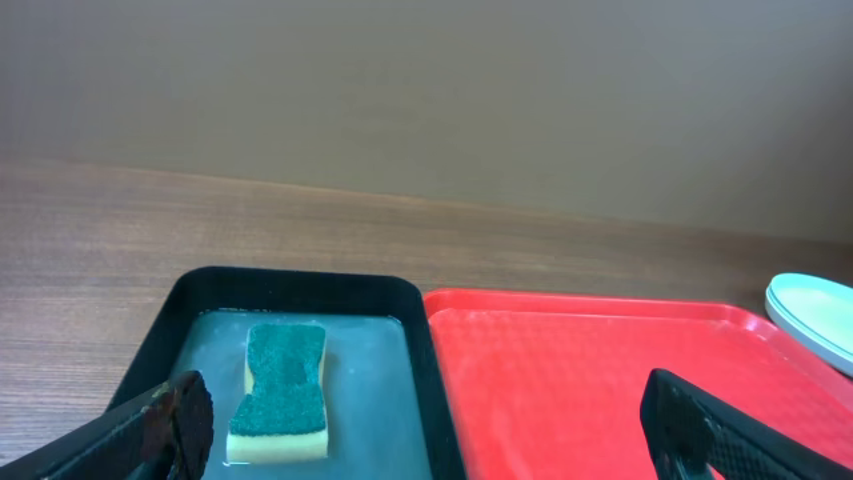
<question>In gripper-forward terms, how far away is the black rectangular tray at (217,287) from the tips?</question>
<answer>Along the tool axis, the black rectangular tray at (217,287) sits beyond the tool tip by 0.220 m.</answer>
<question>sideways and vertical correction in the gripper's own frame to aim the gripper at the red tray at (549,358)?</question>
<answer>To center the red tray at (549,358) on the tool axis, the gripper moves 0.107 m to the right and 0.186 m down.</answer>
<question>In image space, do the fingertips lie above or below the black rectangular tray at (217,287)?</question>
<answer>The fingertips appear below the black rectangular tray at (217,287) in the picture.</answer>
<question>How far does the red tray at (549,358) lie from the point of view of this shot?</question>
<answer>The depth of the red tray at (549,358) is 0.377 m.</answer>
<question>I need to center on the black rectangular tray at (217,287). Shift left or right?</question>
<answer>From the hand's current position, the black rectangular tray at (217,287) is to the left.</answer>
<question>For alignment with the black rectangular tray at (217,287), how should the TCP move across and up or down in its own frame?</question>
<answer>In the gripper frame, pointing the fingers straight at the black rectangular tray at (217,287) calls for a shift of 0.166 m to the left and 0.112 m down.</answer>
